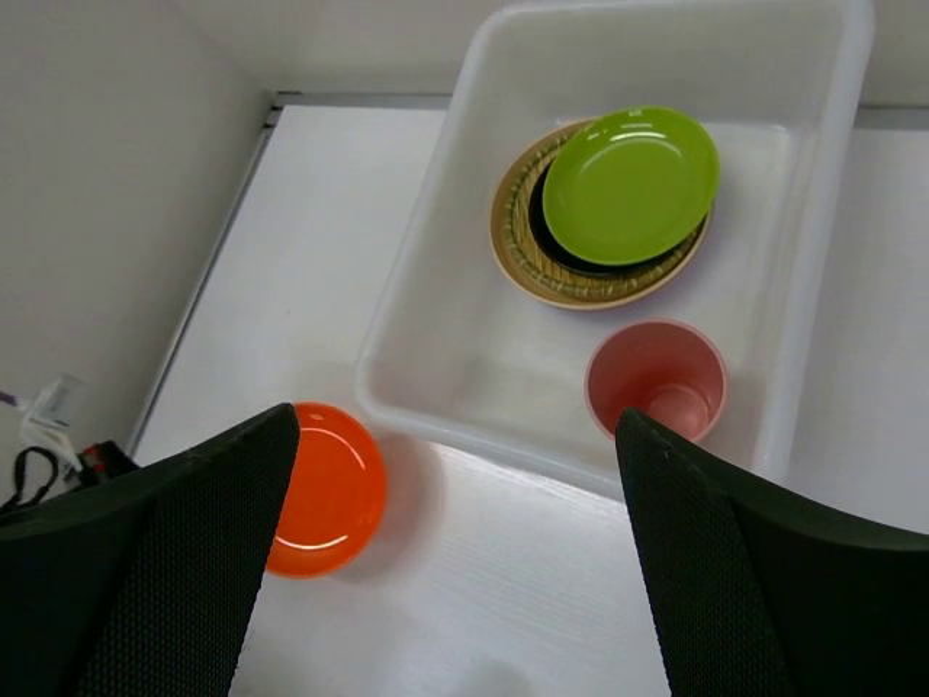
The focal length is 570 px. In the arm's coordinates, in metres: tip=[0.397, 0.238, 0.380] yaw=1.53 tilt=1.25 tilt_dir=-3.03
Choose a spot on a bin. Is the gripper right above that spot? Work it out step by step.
Bin: pixel (437, 334)
Where the gripper would land: (651, 508)
Gap right in the picture ≈ -0.165 m
Gap up in the picture ≈ 0.151 m
Picture right, in the arm's axes = (cos(yaw), sin(yaw)) = (cos(1.53), sin(1.53)) = (0.041, 0.999)
Picture up, in the arm's axes = (-sin(yaw), cos(yaw)) = (-0.999, 0.041)
Move = gap right * picture right + gap up * picture up = -0.165 * (0.041, 0.999) + 0.151 * (-0.999, 0.041) = (-0.158, -0.159) m
New position = tip + move = (0.397, 0.238) + (-0.158, -0.159) = (0.239, 0.079) m
Distance to move = sqrt((-0.158)^2 + (-0.159)^2) = 0.224 m
Lined up (within 0.02 m)? 0.224 >= 0.02, so no
